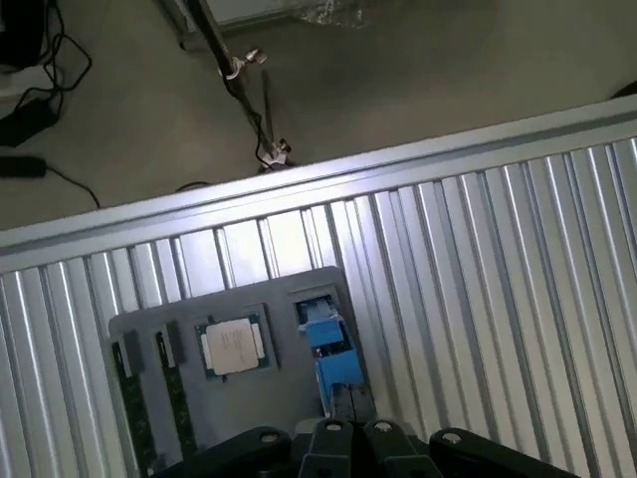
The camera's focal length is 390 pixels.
sensor-to-square chip at (231, 347) distance: 12.7 inches
the ribbed metal table at (498, 300) → the square chip at (231, 347) length: 9.2 inches
the ribbed metal table at (498, 300) depth estimate: 13.6 inches
depth of the disk at (328, 349): 7.4 inches
depth diff the point at (142, 125) - the point at (528, 160): 33.4 inches
the point at (464, 54) depth estimate: 48.0 inches
distance camera to the point at (536, 118): 13.8 inches
